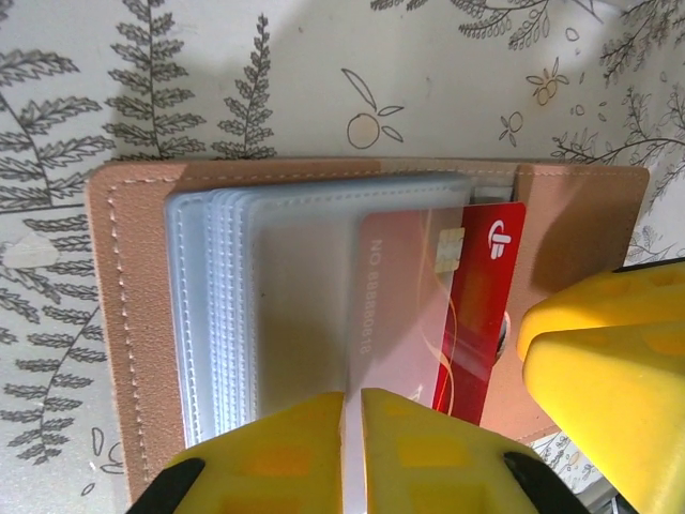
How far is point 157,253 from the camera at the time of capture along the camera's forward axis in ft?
0.239

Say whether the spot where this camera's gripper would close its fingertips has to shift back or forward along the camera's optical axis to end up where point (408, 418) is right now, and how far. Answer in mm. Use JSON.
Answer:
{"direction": "back", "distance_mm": 18}

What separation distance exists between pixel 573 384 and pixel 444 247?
42 mm

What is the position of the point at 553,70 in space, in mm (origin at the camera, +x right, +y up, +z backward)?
(61, 55, -121)

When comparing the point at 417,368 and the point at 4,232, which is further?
the point at 417,368

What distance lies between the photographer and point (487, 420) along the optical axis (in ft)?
0.444

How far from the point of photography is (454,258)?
3.98 inches

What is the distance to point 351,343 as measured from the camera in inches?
3.57

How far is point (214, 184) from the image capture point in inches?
2.94

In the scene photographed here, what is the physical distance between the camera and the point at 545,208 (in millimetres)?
119

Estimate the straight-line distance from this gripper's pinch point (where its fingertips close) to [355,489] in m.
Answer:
0.025

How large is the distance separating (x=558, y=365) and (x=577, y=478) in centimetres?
19.9

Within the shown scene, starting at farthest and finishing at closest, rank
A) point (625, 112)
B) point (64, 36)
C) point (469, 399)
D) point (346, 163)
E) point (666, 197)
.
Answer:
point (666, 197) → point (625, 112) → point (469, 399) → point (346, 163) → point (64, 36)

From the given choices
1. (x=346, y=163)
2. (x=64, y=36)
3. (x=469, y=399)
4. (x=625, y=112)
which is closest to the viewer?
(x=64, y=36)

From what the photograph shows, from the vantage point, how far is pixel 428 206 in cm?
9.1

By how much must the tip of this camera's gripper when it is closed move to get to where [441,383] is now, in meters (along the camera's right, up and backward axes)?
(0.024, 0.000, -0.021)

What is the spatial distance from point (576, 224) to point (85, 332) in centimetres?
13.4

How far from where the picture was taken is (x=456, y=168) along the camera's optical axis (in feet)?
0.347

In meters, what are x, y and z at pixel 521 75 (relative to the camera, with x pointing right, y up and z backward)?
(0.049, 0.050, -0.115)

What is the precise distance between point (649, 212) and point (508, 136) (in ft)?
0.351

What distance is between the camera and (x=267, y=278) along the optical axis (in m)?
0.075

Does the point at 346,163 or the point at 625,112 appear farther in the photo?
the point at 625,112

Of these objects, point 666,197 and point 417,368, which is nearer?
point 417,368

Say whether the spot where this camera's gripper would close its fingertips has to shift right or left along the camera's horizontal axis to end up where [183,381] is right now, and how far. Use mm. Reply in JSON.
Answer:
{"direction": "left", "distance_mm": 34}

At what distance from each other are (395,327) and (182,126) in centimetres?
6.1

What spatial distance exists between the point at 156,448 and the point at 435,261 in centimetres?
7.2

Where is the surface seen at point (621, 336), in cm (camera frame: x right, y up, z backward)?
(6.1, -1.7, -9.1)
